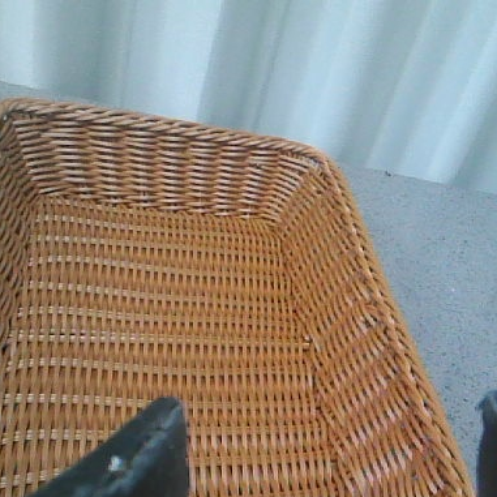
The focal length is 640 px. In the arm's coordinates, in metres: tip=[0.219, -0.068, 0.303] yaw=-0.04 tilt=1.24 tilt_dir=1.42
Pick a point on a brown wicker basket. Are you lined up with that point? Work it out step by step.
Brown wicker basket: pixel (111, 171)
Where the gripper would land if lowered vertically: below the image
Offset right in the image ≈ -0.099 m
Offset up in the image ≈ 0.320 m
Image right, in the arm's axes = (cos(yaw), sin(yaw)) = (cos(-0.04), sin(-0.04)) = (0.999, -0.040)
Image up, in the arm's axes = (-sin(yaw), cos(yaw)) = (0.040, 0.999)
Move = offset right × image right + offset up × image up = -0.099 × (0.999, -0.040) + 0.320 × (0.040, 0.999) = (-0.086, 0.324) m
Goal = tip + move = (0.219, -0.068) + (-0.086, 0.324) = (0.133, 0.256) m
Length of the move = √((-0.086)² + 0.324²) = 0.335 m
Lined up (within 0.02 m)? 0.335 ≥ 0.02, so no
